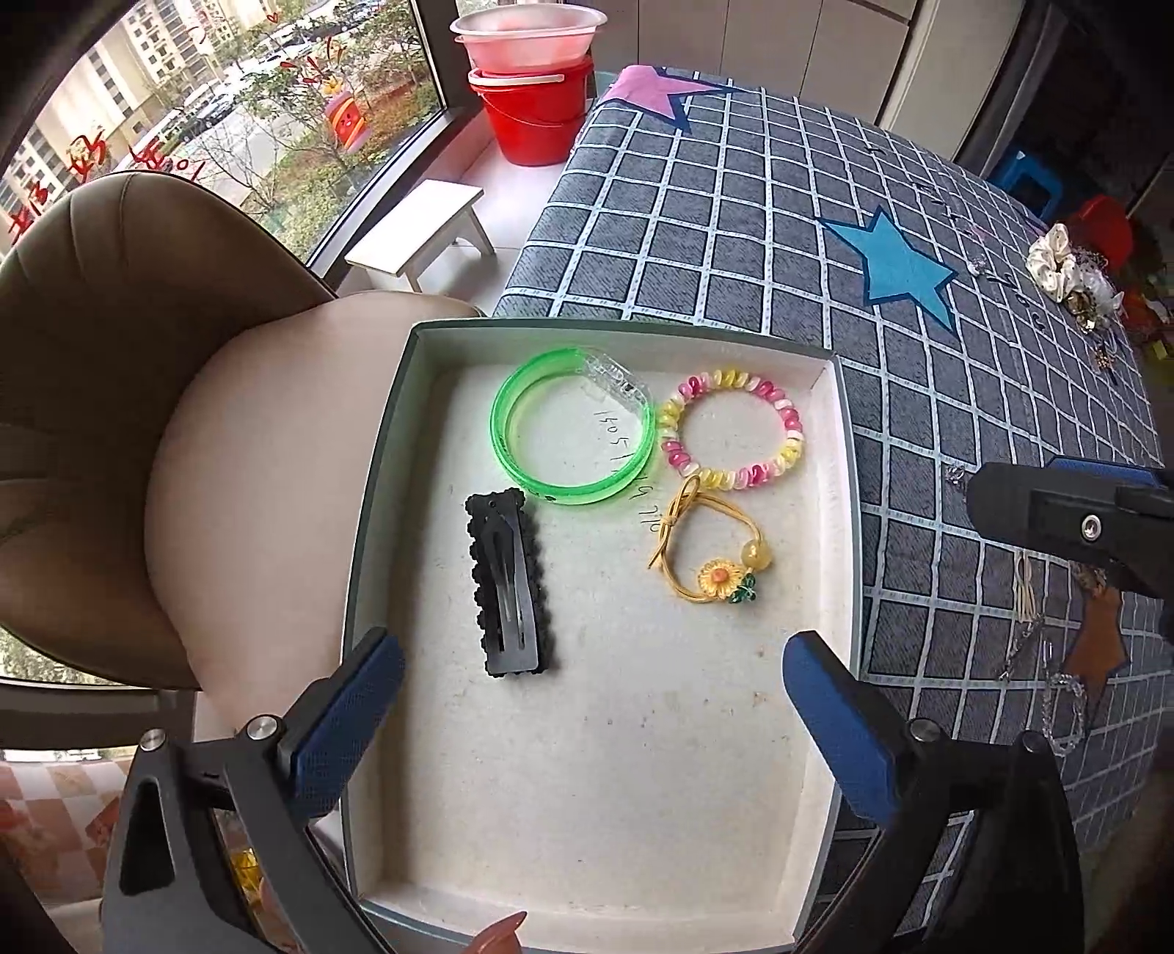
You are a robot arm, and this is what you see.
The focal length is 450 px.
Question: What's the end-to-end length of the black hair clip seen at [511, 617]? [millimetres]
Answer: I'd put the black hair clip seen at [511, 617] at 78 mm.

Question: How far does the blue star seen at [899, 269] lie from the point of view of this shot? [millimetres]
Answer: Maybe 244 mm.

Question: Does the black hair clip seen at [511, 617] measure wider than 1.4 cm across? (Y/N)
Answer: Y

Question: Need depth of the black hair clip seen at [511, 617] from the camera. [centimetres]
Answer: It's about 18.4 cm away.

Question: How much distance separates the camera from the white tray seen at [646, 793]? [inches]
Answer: It's 6.7 in away.

